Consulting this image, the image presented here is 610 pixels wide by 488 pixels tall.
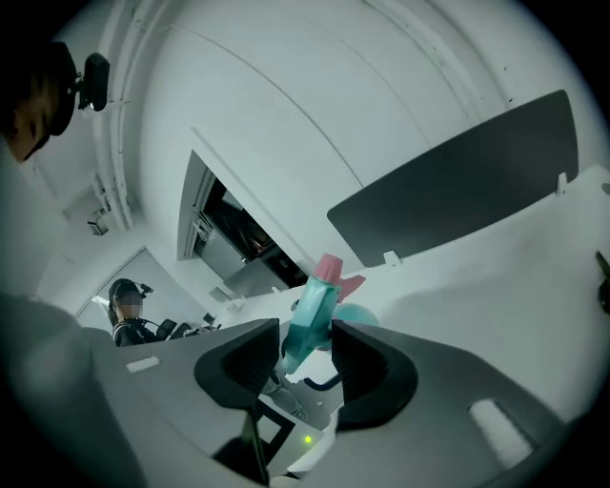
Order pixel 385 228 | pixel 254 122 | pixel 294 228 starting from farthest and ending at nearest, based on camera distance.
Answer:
pixel 294 228 → pixel 254 122 → pixel 385 228

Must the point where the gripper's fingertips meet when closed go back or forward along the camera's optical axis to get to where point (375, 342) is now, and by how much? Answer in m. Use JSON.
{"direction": "back", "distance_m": 0.049}

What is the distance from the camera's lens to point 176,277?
5.695 ft

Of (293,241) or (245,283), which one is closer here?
(293,241)

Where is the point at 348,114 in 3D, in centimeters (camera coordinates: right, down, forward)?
(14.9, -45.7, 38.8)

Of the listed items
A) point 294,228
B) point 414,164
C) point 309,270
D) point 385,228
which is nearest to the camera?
point 414,164

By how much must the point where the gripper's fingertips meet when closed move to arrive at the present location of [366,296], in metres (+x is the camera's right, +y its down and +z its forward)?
(0.190, 0.102, 0.295)

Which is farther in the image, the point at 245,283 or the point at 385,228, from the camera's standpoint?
the point at 245,283

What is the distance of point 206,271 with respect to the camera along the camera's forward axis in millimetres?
2083

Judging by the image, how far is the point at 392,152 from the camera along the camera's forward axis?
41.4 centimetres

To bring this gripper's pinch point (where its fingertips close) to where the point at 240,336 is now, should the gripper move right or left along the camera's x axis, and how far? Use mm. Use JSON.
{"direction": "left", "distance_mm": 27}

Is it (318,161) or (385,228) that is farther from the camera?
(318,161)

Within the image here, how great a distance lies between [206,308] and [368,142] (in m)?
2.650

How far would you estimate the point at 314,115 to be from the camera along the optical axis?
42.2cm

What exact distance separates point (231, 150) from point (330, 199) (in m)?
0.552

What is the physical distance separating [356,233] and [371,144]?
1.122 feet

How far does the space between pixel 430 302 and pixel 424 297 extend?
0.020m

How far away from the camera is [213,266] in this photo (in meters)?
2.121

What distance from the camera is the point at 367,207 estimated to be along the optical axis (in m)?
0.333

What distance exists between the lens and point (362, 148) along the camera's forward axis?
0.443 m

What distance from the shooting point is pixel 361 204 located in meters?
0.334

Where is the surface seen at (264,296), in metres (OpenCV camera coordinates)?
(-0.279, 0.348, 0.924)

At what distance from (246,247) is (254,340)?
4.973 feet

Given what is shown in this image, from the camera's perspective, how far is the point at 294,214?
2.308 feet

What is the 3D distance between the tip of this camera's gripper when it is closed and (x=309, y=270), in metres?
0.780

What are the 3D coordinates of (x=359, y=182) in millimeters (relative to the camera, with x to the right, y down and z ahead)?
(213, -249, 520)

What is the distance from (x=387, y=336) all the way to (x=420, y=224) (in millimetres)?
359
